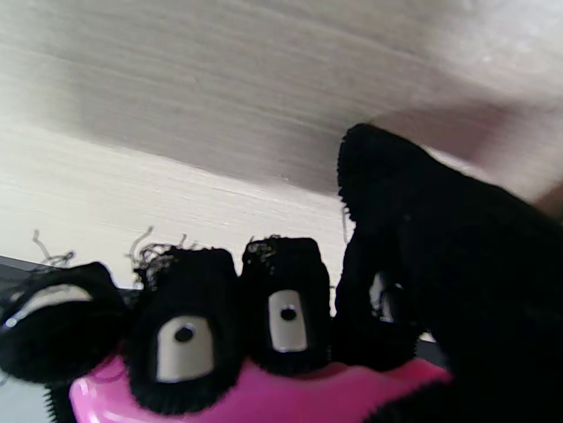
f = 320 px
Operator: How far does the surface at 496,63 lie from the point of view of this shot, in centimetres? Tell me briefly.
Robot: The range from the camera to the surface at 496,63 is 7 centimetres.
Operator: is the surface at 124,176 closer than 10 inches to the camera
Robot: yep
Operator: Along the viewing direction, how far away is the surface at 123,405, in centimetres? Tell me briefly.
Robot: The surface at 123,405 is at a depth of 7 centimetres.
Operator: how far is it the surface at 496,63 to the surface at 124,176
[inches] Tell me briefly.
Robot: The straight-line distance between the surface at 496,63 and the surface at 124,176 is 5 inches.
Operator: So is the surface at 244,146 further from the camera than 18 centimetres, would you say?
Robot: nope
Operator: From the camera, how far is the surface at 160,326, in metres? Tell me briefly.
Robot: The estimated depth of the surface at 160,326 from the camera is 0.07 metres.
